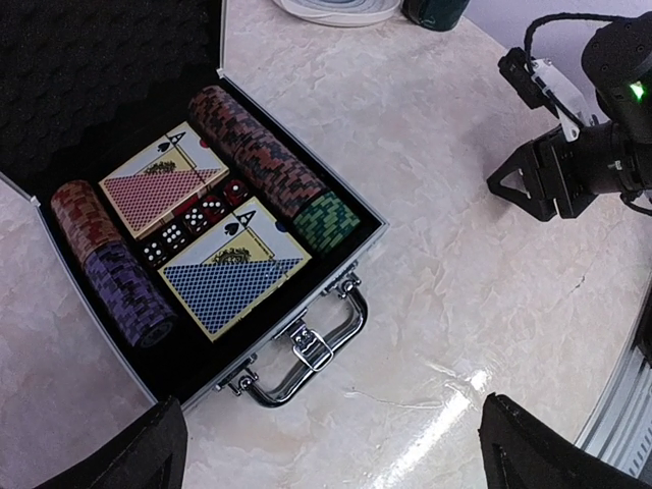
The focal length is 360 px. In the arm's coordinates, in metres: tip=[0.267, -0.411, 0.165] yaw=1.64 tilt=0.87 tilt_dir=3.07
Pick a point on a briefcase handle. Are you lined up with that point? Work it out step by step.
Briefcase handle: pixel (316, 350)
Where the gripper would land if lowered vertically: (295, 404)
Error right in the image: about 0.014 m
Error up in the image: about 0.037 m
Image right, in the arm's axes = (cos(yaw), sin(yaw)) = (cos(1.64), sin(1.64)) = (-0.069, 0.998)
Image up, in the arm's axes = (-sin(yaw), cos(yaw)) = (-0.998, -0.069)
Move = error right * image right + error up * image up = 0.014 * (-0.069, 0.998) + 0.037 * (-0.998, -0.069) = (-0.038, 0.011) m
New position = tip + move = (0.267, -0.411) + (-0.038, 0.011) = (0.229, -0.400) m
Distance to move = sqrt((-0.038)^2 + 0.011^2) = 0.040 m
Lined up (within 0.02 m)? 0.040 >= 0.02, so no
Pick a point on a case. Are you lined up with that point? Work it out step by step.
Case: pixel (103, 76)
Where the gripper would land if lowered vertically: (295, 404)
Error right in the image: about -0.151 m
Error up in the image: about 0.207 m
Image right, in the arm's axes = (cos(yaw), sin(yaw)) = (cos(1.64), sin(1.64)) = (-0.069, 0.998)
Image up, in the arm's axes = (-sin(yaw), cos(yaw)) = (-0.998, -0.069)
Move = error right * image right + error up * image up = -0.151 * (-0.069, 0.998) + 0.207 * (-0.998, -0.069) = (-0.196, -0.165) m
New position = tip + move = (0.267, -0.411) + (-0.196, -0.165) = (0.071, -0.576) m
Distance to move = sqrt((-0.196)^2 + (-0.165)^2) = 0.256 m
Lined up (within 0.02 m)? 0.256 >= 0.02, so no
